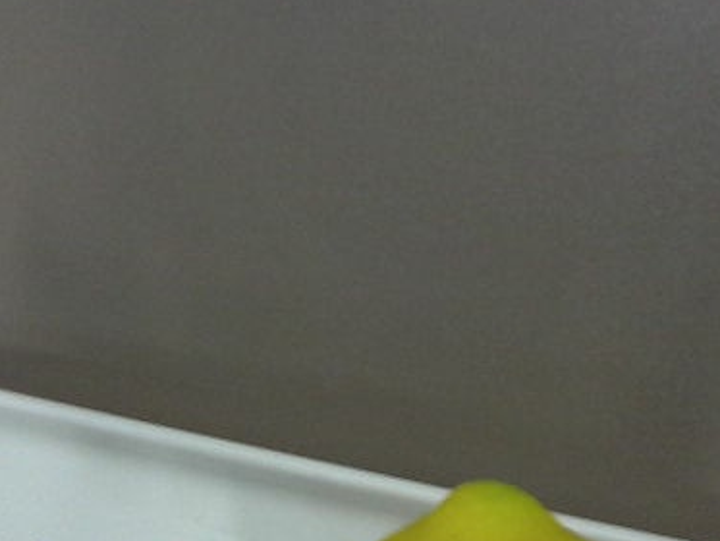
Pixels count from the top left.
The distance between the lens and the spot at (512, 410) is 20cm.
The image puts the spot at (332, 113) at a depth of 20cm.
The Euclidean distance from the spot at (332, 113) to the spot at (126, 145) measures 5cm.
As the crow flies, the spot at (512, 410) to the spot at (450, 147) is 6cm.
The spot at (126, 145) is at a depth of 21cm.
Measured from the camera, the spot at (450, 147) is 20cm away.
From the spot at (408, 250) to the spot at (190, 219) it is 5cm.
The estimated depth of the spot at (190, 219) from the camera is 21cm.
